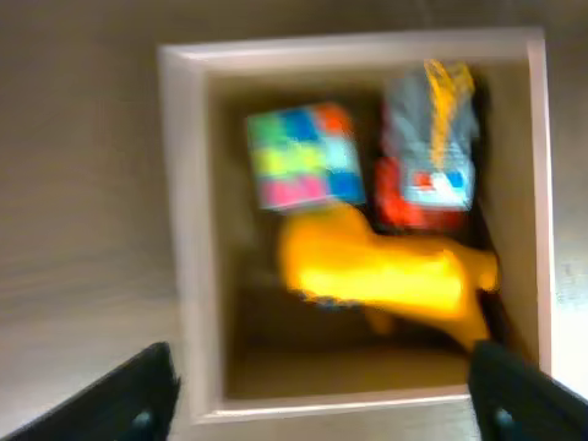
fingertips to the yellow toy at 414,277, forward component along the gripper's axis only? 129 mm.
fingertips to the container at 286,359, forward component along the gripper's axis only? 135 mm.
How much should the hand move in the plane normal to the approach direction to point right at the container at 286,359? Left 29 mm and down 136 mm.
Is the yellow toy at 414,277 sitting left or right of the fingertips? Right.
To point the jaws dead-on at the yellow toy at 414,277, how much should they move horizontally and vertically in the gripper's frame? Right 53 mm and down 63 mm.
